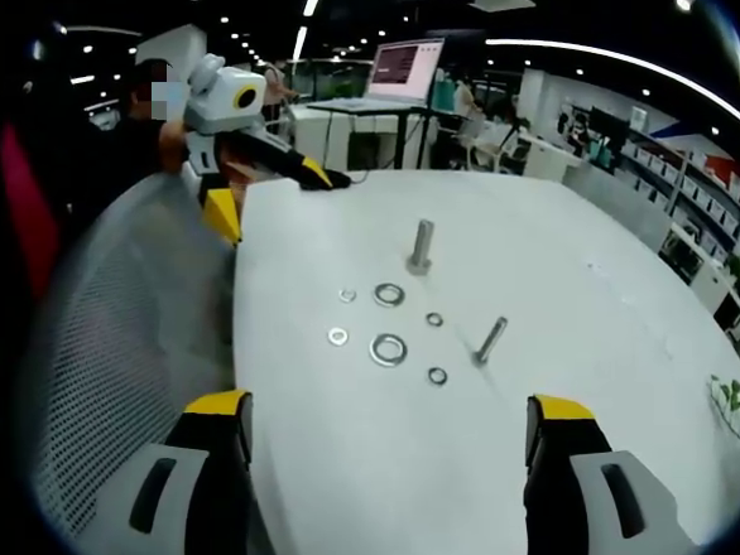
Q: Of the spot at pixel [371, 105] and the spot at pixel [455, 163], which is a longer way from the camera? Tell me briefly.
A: the spot at pixel [455, 163]
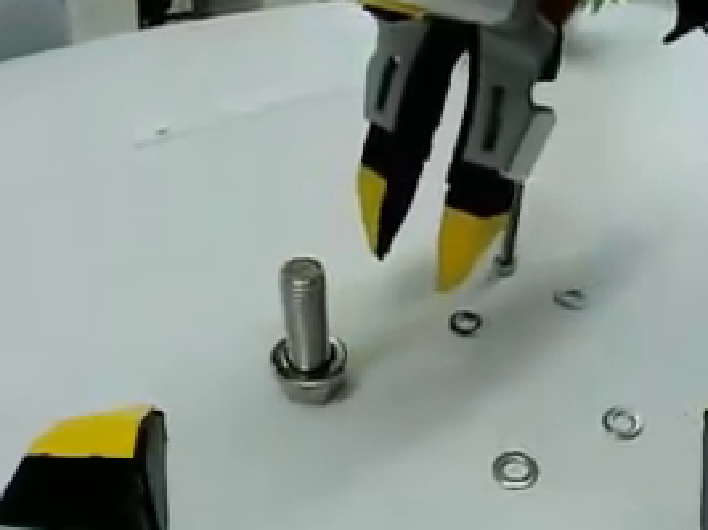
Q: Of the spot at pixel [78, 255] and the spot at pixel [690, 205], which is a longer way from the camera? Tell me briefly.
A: the spot at pixel [690, 205]
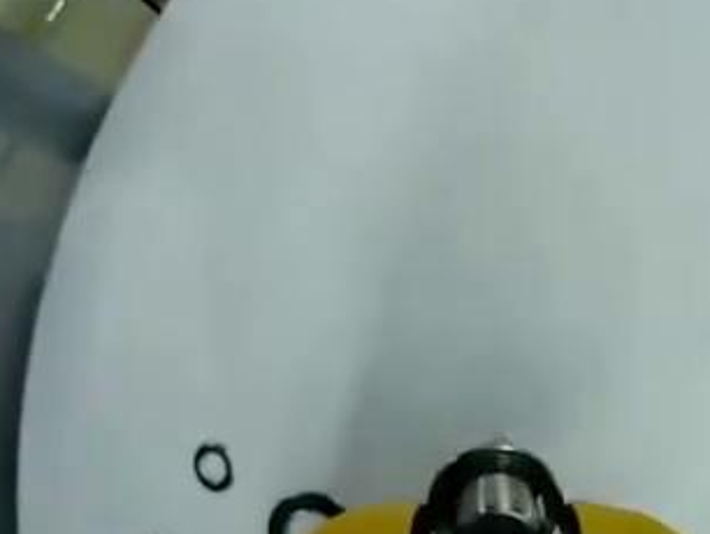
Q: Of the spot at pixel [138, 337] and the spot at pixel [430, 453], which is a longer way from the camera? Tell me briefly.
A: the spot at pixel [138, 337]
